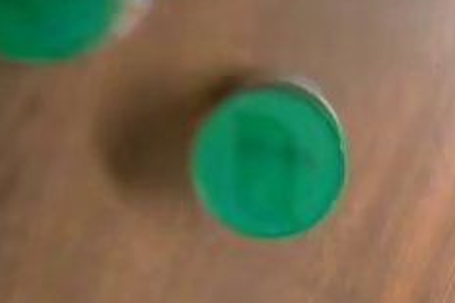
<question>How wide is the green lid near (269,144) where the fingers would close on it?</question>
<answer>approximately 65 millimeters</answer>
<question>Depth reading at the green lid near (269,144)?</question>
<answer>approximately 266 millimeters</answer>
